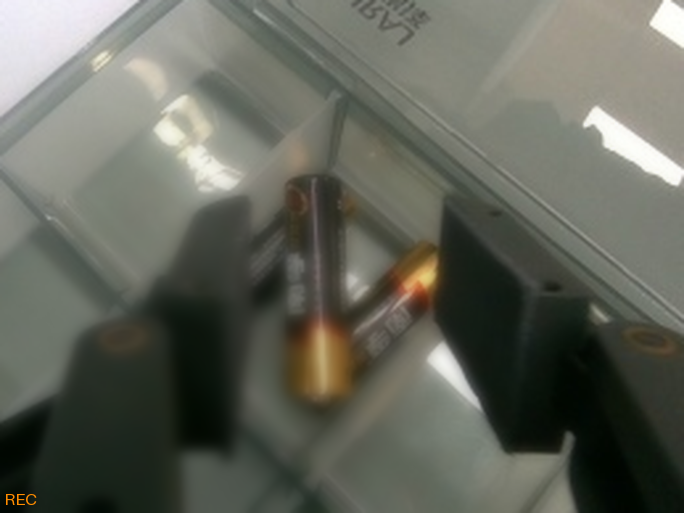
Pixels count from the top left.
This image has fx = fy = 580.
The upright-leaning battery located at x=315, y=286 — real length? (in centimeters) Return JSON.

{"result_cm": 5.4}

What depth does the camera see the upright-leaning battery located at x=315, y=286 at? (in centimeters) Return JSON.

{"result_cm": 13.2}

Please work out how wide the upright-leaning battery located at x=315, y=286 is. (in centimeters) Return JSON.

{"result_cm": 1.3}

